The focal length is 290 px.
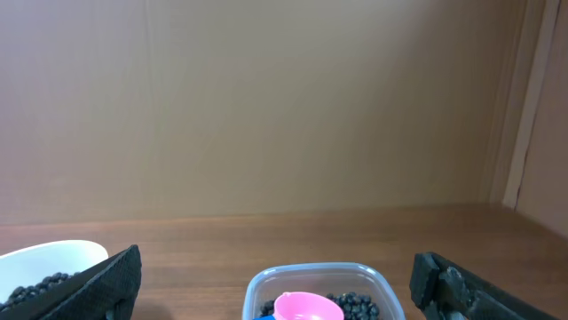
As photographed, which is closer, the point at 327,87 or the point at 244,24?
the point at 244,24

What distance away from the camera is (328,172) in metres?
0.636

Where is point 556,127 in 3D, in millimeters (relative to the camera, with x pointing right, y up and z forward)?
(522, 60, 539)

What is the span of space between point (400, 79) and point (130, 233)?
0.637m

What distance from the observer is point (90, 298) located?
7.0 cm

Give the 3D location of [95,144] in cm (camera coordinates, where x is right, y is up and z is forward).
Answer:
(-39.2, 3.2, 60.2)

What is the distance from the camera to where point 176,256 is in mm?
509

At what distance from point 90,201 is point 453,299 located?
2.417ft

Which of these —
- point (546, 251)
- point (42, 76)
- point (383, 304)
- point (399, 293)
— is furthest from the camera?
point (42, 76)

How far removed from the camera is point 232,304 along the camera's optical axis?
0.396m

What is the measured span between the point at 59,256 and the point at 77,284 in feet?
1.330

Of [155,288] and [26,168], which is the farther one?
[26,168]

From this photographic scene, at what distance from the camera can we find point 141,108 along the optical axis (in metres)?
0.584

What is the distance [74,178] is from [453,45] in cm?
83.8

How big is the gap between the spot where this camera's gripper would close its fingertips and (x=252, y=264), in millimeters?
414

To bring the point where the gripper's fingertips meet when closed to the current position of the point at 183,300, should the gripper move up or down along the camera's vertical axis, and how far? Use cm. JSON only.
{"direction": "down", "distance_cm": 16.5}

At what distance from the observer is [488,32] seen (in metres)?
0.564

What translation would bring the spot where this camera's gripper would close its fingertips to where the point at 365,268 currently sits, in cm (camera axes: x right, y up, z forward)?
(10.2, -9.6, 25.2)

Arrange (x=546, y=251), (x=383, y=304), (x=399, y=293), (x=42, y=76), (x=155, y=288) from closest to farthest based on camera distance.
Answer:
(x=383, y=304), (x=399, y=293), (x=155, y=288), (x=546, y=251), (x=42, y=76)

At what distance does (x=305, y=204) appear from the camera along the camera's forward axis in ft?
2.153

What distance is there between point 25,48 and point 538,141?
102.3 cm

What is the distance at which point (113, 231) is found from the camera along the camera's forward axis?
1.975 feet

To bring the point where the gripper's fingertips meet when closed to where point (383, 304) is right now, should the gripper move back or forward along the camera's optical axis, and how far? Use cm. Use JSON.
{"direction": "forward", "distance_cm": 21.8}

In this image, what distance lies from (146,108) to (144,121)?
27mm

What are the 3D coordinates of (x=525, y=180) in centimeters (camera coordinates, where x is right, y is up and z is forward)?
(52.0, -4.4, 60.5)

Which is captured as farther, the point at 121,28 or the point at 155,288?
the point at 121,28

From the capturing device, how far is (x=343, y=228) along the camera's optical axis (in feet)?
1.902
